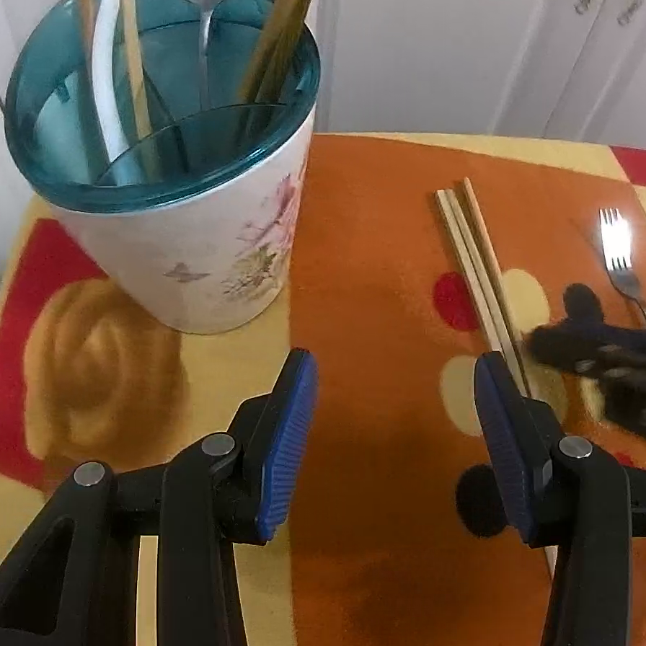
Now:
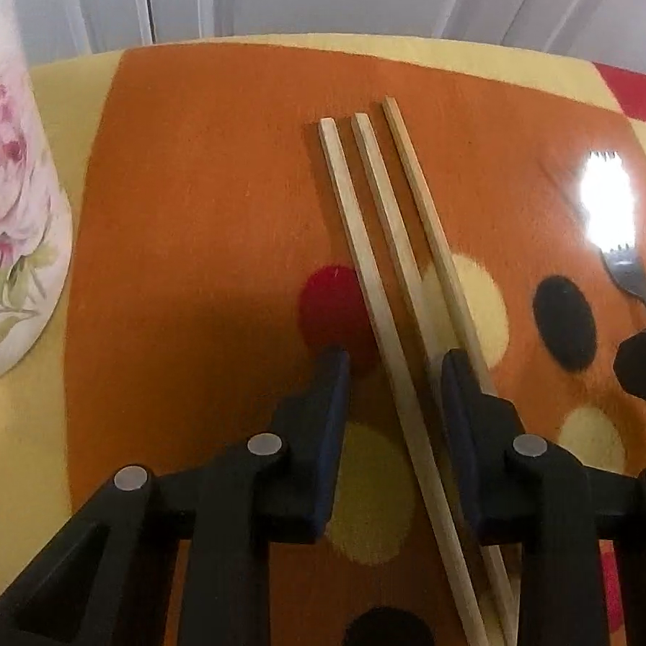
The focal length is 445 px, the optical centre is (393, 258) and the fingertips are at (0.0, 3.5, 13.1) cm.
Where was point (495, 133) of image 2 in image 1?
[543, 198]
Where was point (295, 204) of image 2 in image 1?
[424, 240]
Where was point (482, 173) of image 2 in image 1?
[535, 225]
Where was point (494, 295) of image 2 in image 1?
[542, 294]
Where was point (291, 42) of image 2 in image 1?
[412, 139]
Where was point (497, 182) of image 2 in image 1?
[544, 230]
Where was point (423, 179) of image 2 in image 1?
[498, 229]
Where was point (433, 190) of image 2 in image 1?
[505, 235]
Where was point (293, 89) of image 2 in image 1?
[417, 169]
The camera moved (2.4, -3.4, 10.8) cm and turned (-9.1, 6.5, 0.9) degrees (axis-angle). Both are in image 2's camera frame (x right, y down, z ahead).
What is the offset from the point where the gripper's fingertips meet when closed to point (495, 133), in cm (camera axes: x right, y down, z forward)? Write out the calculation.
Same point in image 1: (543, 198)
Lens distortion: small
Corrected for the turn = (543, 198) rotated by (9.1, -6.5, -0.9) degrees = (491, 125)
Shift in y = 125 - 133 = -8 px, too small to triangulate
Estimated depth ≈ 18.6 cm
Right of the camera ≈ 4.5 cm
Down from the camera ≈ -5.5 cm
Offset = (right, down, depth) - fingertips = (4.5, -5.5, 18.6) - (0.0, 3.5, 13.1) = (4.5, -9.0, 5.5) cm
Would the fingertips close on that exact spot? no
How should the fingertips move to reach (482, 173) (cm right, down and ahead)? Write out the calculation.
Same point in image 1: (535, 225)
Lens distortion: too large to triangulate
Estimated depth ≈ 17.4 cm
Right of the camera = (x - centre x) * depth / focal length = (482 - 393) * 17.4 / 445 = 3.5 cm
Down from the camera = (y - centre y) * depth / focal length = (173 - 258) * 17.4 / 445 = -3.3 cm
Offset = (right, down, depth) - fingertips = (3.5, -3.3, 17.4) - (0.0, 3.5, 13.1) = (3.5, -6.8, 4.3) cm
Would the fingertips close on that exact spot? no
